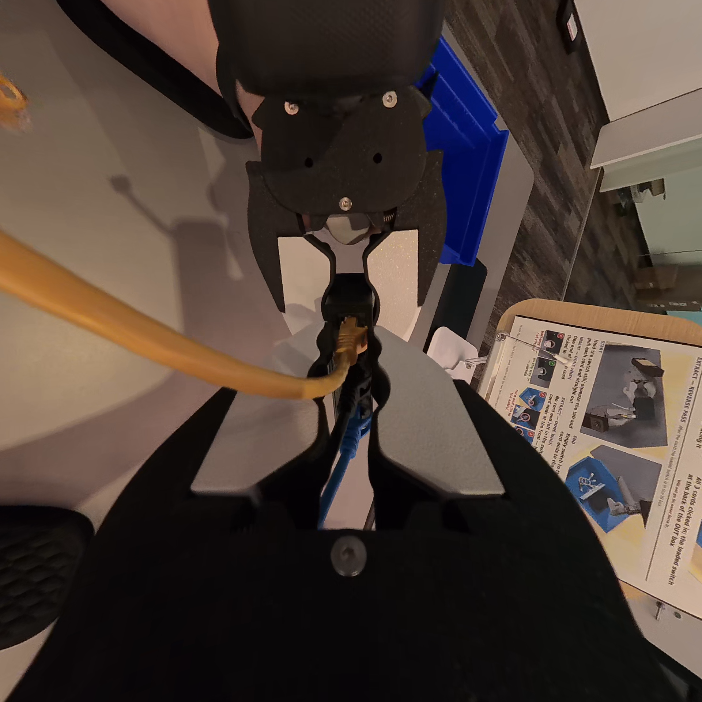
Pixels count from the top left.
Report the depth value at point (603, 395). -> 381 millimeters
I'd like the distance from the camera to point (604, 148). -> 2555 millimeters
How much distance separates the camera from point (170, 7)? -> 188 millimeters
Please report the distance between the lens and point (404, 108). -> 121 millimeters
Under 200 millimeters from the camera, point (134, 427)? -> no
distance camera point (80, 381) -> 281 millimeters
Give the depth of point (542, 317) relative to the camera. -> 438 millimeters
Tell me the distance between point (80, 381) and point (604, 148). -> 3794 millimeters
